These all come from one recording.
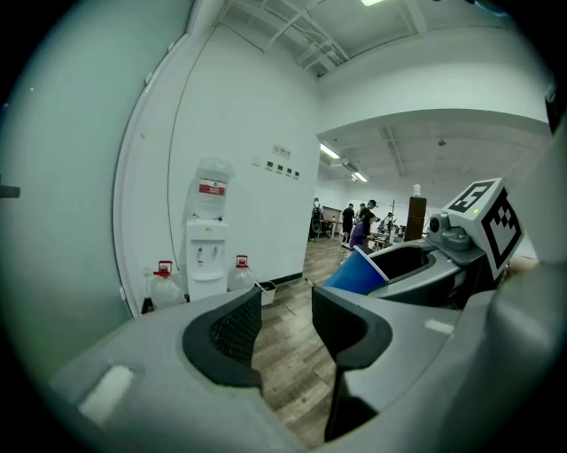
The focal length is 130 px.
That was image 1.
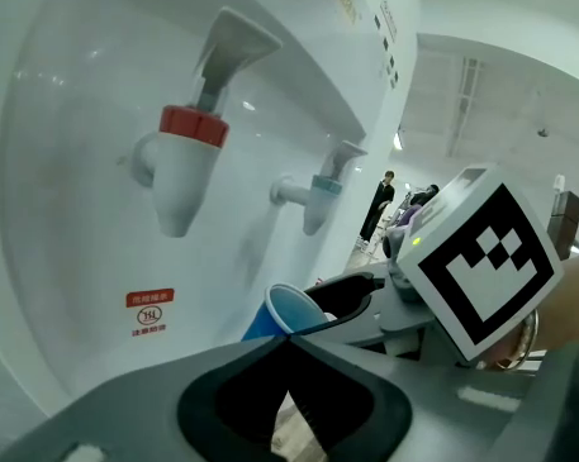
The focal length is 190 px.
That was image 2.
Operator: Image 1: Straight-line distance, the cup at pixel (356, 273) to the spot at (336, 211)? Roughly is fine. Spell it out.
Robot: Eighteen feet.
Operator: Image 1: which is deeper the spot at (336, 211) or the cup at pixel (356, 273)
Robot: The spot at (336, 211).
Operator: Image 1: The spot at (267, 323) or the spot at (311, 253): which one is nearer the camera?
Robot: The spot at (267, 323).
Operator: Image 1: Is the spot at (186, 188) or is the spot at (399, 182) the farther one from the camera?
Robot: The spot at (399, 182).
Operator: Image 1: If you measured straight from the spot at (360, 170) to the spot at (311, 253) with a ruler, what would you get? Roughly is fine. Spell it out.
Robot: Thirteen feet.
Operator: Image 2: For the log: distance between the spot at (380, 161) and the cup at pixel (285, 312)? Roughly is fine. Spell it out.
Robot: Four feet.
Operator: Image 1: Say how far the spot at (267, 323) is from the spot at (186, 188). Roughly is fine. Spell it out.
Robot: Four feet.
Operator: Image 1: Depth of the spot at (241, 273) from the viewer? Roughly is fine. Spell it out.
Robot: Four feet.
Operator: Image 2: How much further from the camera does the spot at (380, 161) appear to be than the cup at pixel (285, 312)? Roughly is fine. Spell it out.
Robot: Three feet.
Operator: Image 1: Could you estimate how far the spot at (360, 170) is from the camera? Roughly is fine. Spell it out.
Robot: Sixteen feet.
